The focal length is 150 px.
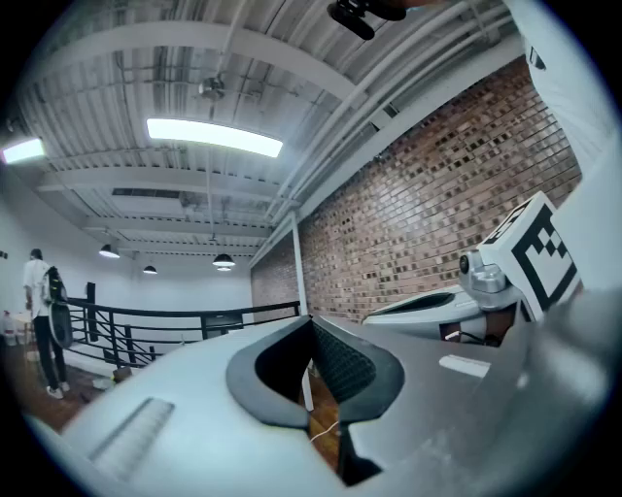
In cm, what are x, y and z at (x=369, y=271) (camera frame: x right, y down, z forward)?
(59.5, 26.3, 140.4)

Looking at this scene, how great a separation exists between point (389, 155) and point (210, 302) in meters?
7.309

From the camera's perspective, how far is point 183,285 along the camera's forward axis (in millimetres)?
4868

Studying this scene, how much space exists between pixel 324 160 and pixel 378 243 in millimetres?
1287

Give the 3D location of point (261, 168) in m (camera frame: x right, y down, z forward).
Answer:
(-0.764, -1.211, 2.087)

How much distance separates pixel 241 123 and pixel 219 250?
5.007 m

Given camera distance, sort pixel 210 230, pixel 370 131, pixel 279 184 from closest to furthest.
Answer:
pixel 370 131
pixel 279 184
pixel 210 230

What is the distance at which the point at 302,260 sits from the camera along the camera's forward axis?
2563 millimetres

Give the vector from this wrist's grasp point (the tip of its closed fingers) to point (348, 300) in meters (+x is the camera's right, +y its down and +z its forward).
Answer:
(0.432, 0.592, 1.512)

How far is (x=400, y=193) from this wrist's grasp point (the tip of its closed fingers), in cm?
138.2

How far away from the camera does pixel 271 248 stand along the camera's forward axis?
4196mm

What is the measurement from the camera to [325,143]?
1743mm

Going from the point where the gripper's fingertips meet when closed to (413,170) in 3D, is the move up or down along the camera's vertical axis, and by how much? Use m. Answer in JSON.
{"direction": "up", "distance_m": 0.688}

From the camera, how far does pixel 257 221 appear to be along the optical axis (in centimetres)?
381.8

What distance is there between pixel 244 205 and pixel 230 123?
1770mm

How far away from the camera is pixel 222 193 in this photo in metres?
2.009

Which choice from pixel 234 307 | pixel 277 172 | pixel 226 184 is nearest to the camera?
pixel 226 184

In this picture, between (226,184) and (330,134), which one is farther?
(226,184)

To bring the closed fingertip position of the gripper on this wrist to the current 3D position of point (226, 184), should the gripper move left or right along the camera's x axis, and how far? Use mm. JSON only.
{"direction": "left", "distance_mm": 1298}

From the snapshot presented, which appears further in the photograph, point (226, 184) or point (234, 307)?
point (234, 307)

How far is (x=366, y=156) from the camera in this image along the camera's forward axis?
55.94 inches

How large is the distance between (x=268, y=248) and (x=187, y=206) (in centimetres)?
256.8

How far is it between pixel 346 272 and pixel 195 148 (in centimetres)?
253.5

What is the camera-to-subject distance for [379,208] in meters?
1.325

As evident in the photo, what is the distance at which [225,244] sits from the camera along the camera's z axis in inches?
201.34

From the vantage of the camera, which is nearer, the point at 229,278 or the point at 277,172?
the point at 277,172

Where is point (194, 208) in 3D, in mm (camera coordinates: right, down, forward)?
(-2107, -678, 2224)
